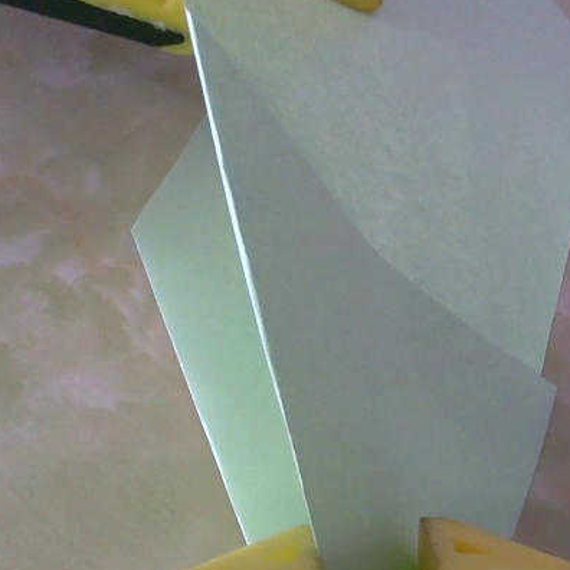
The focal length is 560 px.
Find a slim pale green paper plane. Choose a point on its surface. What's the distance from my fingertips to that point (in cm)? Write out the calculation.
Where the fingertips would meet: pixel (375, 547), depth: about 9.3 cm
Slim pale green paper plane: pixel (356, 301), depth: about 11.5 cm
Ahead = object depth - fingertip depth = 11.5 - 9.3 = 2.2 cm
Right of the fingertips: about -0.4 cm
Down from the fingertips: about -4.2 cm
Distance = sqrt(ahead^2 + right^2 + down^2) = sqrt(2.2^2 + (-0.4)^2 + (-4.2)^2) = 4.8 cm
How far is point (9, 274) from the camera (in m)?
0.12
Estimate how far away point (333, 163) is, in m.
0.12
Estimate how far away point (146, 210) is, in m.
0.13
